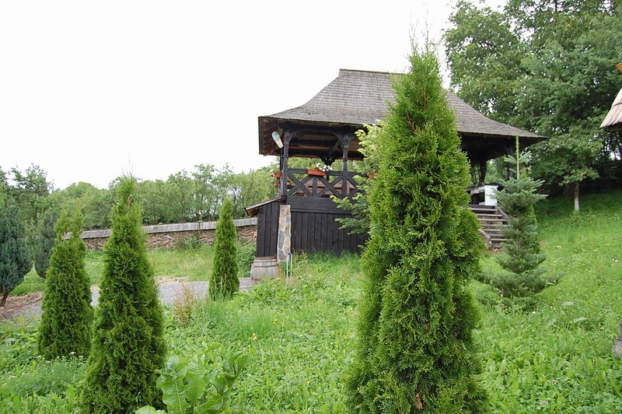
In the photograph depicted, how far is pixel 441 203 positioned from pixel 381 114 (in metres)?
9.74

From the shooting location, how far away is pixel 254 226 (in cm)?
1448

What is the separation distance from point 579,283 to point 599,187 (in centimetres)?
1066

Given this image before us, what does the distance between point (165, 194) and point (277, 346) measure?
51.2 feet

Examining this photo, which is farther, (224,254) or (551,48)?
(551,48)

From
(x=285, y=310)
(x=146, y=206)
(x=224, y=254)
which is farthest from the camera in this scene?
(x=146, y=206)

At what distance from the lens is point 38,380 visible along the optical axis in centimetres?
338

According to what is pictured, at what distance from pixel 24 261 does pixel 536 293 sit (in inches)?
386

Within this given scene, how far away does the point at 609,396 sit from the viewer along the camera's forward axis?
2.65 metres

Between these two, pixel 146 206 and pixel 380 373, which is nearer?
pixel 380 373

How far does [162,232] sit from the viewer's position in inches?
587

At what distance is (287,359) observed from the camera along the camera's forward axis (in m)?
3.71

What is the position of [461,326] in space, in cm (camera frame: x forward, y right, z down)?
(199, 80, 63)

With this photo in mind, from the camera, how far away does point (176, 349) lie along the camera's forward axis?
392 cm

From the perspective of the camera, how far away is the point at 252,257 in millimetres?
11680

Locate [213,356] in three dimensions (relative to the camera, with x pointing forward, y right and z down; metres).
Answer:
(3.75, -0.98, 1.49)

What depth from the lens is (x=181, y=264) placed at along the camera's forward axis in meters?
12.1

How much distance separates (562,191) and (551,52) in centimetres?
536

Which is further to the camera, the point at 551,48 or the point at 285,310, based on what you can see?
the point at 551,48

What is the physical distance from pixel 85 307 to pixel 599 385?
5.19m

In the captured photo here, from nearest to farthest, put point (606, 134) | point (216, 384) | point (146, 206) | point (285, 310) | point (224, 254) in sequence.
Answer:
point (216, 384)
point (285, 310)
point (224, 254)
point (606, 134)
point (146, 206)

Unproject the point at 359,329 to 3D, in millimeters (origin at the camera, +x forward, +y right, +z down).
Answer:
(2096, 271, 684)

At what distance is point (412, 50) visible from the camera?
219 centimetres
